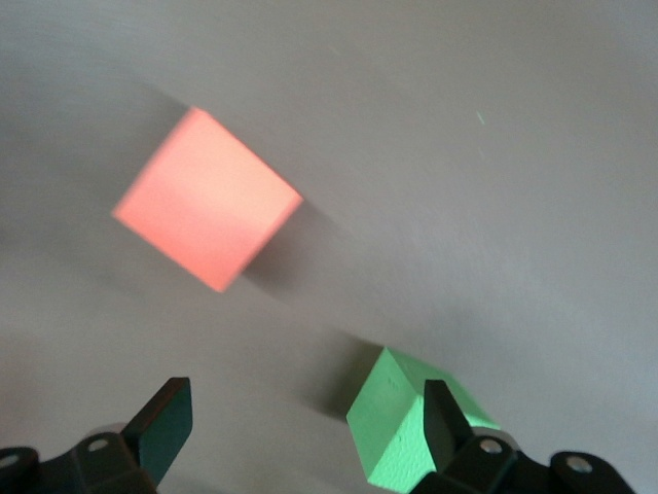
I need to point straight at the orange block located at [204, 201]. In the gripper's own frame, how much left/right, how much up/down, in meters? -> 0.048 meters to the left, then 0.083 meters up
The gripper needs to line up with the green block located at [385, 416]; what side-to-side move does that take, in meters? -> 0.041 meters to the right
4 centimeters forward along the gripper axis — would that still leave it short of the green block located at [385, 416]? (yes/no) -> Yes
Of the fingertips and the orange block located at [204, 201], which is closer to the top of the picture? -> The orange block located at [204, 201]
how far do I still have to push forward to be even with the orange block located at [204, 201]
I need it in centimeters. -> About 2.3 centimeters
